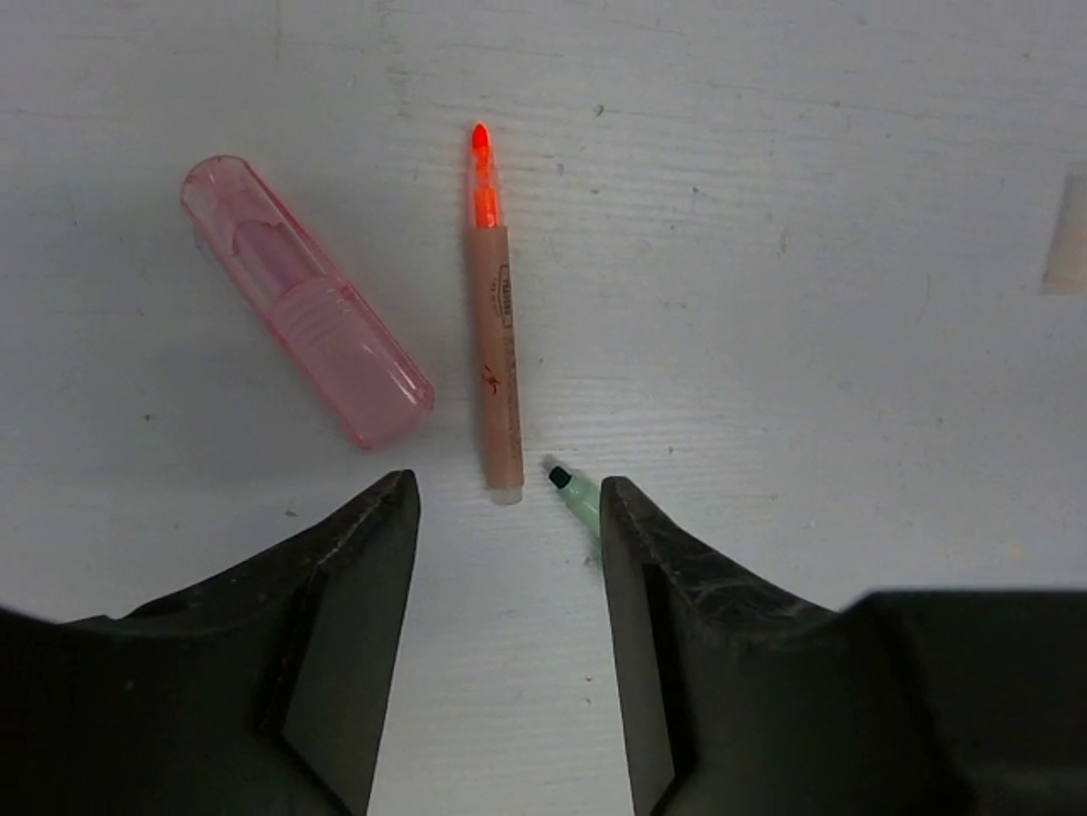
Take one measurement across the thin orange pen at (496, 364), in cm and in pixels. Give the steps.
Actual span ≈ 10.9 cm
Endpoints: (476, 125), (508, 502)
Span in the image = √((508 - 476)² + (502 - 125)²) = 378 px
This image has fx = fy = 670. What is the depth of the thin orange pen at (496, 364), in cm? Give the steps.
Depth = focal length · actual span / span in the image = 670 · 10.9 / 378 = 19.3 cm
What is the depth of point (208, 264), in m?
0.176
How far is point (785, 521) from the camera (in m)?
0.230
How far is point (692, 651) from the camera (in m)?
0.066
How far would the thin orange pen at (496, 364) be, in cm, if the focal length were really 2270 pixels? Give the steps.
Depth = focal length · actual span / span in the image = 2270 · 10.9 / 378 = 65.5 cm
